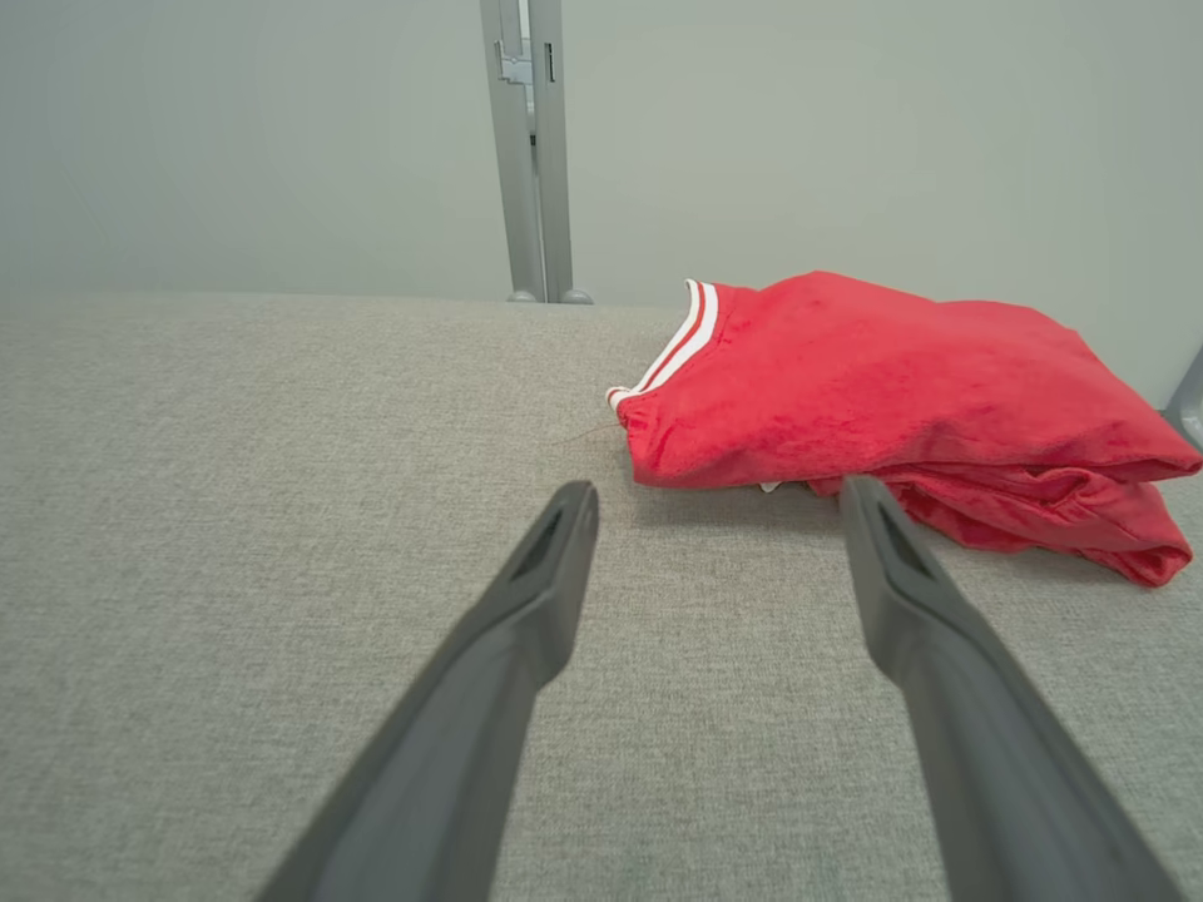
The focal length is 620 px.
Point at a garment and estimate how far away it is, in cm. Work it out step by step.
Position in the image: (822, 377)
Edges: (656, 359), (1199, 469)
Size in pixels = √((1199 - 656)² + (469 - 359)²) = 554 px
Actual size ≈ 21.5 cm
Depth = focal length × actual size / size in pixels = 620 × 21.5 / 554 = 24.1 cm
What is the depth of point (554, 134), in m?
0.596
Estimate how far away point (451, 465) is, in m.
0.264
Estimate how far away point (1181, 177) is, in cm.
72.4
